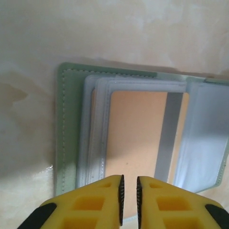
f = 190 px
In the wrist camera image, the vertical offset of the tan-gold credit card at column 132, row 133 from the gripper's pointing line is 13 millimetres up.
The lateral move that lines the hand up with the tan-gold credit card at column 132, row 133 is 1 millimetre to the right.
For the fingertips to be even with the tan-gold credit card at column 132, row 133, the arm must advance 27 millimetres.
